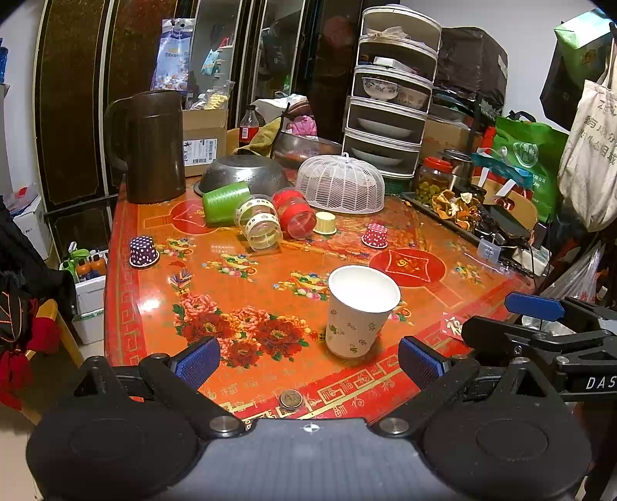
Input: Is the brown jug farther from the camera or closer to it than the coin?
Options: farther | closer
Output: farther
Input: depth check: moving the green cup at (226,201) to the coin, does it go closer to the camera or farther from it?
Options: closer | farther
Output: closer
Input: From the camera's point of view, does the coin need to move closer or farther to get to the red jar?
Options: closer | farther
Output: farther
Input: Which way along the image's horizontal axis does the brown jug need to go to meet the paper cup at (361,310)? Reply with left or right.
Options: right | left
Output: right
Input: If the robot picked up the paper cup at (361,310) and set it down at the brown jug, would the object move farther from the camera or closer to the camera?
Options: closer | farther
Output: farther
